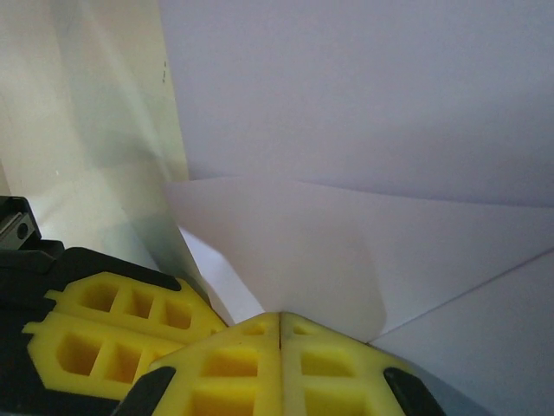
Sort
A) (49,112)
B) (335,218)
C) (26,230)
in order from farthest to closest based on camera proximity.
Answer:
(49,112) → (26,230) → (335,218)

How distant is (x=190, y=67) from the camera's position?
9.6 centimetres

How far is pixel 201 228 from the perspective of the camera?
114mm

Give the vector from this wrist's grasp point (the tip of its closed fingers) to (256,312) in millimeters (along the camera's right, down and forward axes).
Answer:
(-7, -2, 9)

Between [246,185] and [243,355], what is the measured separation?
4.2cm

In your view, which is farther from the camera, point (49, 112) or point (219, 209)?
point (49, 112)

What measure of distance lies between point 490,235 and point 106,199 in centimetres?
18.1

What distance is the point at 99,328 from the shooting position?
3.74 inches

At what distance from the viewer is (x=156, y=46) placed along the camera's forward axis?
0.348 ft

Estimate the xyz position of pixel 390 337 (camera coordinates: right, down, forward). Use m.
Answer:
(0.024, 0.027, 0.069)

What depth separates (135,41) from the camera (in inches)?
4.53

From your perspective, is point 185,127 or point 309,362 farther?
point 185,127

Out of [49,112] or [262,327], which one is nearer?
[262,327]

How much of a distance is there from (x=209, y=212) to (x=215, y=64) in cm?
4.4

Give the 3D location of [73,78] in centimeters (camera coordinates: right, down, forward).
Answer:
(-10.4, -6.6, 17.3)

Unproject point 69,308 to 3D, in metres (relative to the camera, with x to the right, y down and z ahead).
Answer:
(-0.059, 0.029, 0.096)

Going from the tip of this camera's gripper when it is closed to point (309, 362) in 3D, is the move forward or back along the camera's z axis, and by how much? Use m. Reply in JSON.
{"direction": "back", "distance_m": 0.022}

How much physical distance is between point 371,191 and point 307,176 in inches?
0.62

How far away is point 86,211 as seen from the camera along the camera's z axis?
0.220m

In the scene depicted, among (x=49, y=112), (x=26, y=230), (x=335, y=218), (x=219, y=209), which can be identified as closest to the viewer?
(x=335, y=218)

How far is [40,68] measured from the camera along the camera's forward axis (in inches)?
8.48

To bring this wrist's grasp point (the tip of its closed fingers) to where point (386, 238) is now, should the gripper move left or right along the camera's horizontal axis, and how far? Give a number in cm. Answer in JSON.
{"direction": "right", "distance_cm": 2.0}

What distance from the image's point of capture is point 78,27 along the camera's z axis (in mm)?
150

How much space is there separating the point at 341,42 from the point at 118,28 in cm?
9.9

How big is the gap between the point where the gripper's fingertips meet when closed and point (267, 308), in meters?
0.008

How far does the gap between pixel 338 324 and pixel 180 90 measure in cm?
8.0

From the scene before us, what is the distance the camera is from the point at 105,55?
0.137 meters
